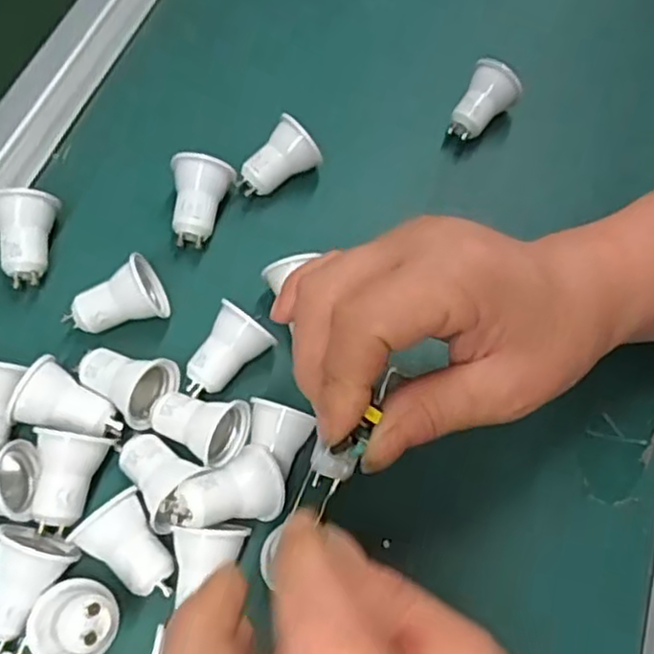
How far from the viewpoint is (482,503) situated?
320 millimetres

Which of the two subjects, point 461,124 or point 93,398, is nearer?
point 93,398

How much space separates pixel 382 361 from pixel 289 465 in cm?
10.7

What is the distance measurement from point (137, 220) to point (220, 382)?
0.383 feet

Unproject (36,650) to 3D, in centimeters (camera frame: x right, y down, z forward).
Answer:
(-11.5, 12.9, 27.7)

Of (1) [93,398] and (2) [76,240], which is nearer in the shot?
(1) [93,398]

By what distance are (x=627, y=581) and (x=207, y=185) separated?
286mm

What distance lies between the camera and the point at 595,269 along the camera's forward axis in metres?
0.250

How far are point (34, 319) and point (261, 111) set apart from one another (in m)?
0.195

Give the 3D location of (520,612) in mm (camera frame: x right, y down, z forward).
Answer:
(88, 130, 296)

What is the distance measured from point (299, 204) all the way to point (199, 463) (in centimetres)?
16.6

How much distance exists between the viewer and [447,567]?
0.306 meters

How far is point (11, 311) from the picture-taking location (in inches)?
14.08

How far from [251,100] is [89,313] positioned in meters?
0.192

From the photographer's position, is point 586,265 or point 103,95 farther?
point 103,95

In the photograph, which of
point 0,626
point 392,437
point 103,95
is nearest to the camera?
point 392,437

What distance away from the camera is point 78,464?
297 mm

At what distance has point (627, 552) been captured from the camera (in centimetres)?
30.6

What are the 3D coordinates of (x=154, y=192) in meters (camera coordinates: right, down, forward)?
(-0.097, -0.076, 0.395)

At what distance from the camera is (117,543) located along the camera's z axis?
0.286 meters

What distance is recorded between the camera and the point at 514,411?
237mm

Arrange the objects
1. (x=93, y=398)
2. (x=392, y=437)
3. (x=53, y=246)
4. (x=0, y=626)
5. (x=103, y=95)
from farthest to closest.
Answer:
(x=103, y=95), (x=53, y=246), (x=93, y=398), (x=0, y=626), (x=392, y=437)

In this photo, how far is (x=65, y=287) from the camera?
1.187 ft
